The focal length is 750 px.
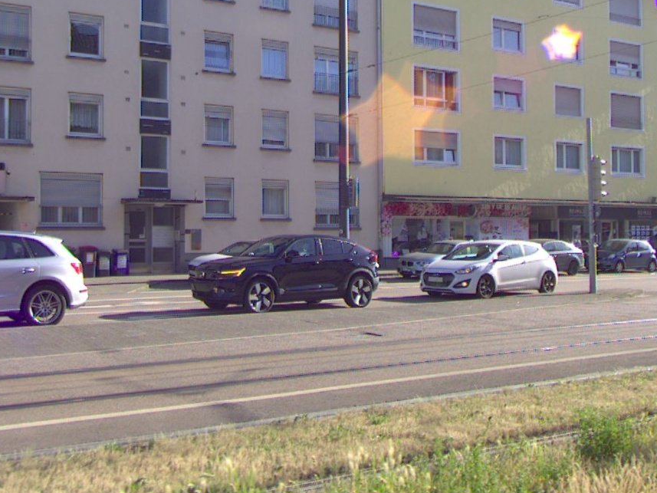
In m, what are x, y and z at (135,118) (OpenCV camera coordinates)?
(-7.11, -4.51, 26.98)

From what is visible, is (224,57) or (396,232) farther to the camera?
(396,232)

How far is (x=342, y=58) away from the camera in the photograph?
2822 cm

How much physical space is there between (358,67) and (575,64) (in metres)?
14.4

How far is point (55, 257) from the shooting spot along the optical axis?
12.7 m

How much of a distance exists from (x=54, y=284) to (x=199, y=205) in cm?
1600

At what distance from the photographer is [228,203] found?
2943 cm

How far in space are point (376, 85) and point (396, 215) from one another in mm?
5703

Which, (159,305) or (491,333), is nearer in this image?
(491,333)

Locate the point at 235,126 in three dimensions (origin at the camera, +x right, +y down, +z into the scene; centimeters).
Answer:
(-368, -455, 2944)

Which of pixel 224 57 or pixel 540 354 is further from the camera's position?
pixel 224 57

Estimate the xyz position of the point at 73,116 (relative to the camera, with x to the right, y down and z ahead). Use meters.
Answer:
(-10.49, -5.13, 29.85)

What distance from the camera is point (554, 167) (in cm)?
4040

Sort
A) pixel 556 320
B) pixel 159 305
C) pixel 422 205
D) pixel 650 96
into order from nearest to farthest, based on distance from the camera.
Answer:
pixel 556 320 → pixel 159 305 → pixel 422 205 → pixel 650 96

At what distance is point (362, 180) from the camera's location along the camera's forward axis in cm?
3326

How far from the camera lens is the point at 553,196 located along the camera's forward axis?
3857cm

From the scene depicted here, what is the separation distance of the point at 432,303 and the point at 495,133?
83.3 ft

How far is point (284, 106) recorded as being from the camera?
3081cm

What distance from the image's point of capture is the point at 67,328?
10.2m

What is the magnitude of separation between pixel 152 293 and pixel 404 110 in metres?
19.9

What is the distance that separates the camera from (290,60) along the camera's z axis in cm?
3087

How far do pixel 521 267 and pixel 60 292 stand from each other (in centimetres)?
1269

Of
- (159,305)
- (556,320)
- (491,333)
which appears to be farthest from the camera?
(159,305)
